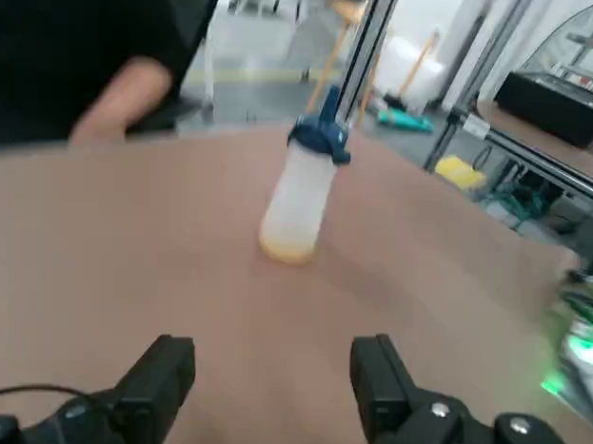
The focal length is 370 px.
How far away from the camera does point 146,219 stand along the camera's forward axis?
1.378 ft

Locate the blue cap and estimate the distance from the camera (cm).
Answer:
[319, 133], 33.1 cm

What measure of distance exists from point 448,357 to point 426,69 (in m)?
3.354

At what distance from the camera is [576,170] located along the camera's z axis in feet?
3.438

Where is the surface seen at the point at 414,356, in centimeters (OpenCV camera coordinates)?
(12.1, 13.7, 37.3)

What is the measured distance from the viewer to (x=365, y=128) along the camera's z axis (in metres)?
2.905

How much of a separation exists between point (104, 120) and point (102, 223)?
14.75 inches

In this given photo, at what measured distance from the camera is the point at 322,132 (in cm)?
33.1

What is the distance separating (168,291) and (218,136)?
32.9 centimetres

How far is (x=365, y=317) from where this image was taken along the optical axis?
397 millimetres

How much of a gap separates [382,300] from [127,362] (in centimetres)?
26.8

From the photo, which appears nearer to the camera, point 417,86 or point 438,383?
point 438,383

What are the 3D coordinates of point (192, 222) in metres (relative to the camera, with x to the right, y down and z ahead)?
(-0.123, 0.000, 0.438)

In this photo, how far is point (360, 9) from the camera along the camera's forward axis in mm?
2524

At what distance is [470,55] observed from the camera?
3.481 meters

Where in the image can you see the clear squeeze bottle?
(298, 198)

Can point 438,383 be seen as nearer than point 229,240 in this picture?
Yes

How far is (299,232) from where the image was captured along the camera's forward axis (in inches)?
15.78

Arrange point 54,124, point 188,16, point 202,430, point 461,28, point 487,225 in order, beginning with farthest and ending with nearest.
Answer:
point 461,28 > point 188,16 > point 54,124 > point 487,225 > point 202,430
